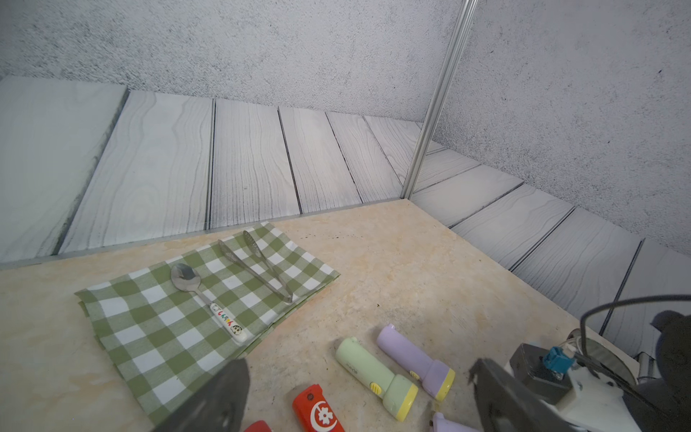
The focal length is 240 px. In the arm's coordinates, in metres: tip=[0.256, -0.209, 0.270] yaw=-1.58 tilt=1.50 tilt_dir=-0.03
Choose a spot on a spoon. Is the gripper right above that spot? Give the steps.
Spoon: pixel (186, 278)
Where the gripper would land: below the image
Offset right in the image: about -0.221 m
Offset up in the image: about 0.236 m
Image right, in the arm's axes = (cos(yaw), sin(yaw)) = (cos(-1.58), sin(-1.58)) = (-0.009, -1.000)
Image up, in the arm's axes = (-sin(yaw), cos(yaw)) = (1.000, -0.009)
Move = offset right * image right + offset up * image up = -0.221 * (-0.009, -1.000) + 0.236 * (1.000, -0.009) = (0.238, 0.219) m
New position = tip + move = (0.256, -0.209) + (0.238, 0.219) = (0.494, 0.010) m
Distance to move = sqrt(0.238^2 + 0.219^2) = 0.323 m
Lined up (within 0.02 m)? 0.323 >= 0.02, so no
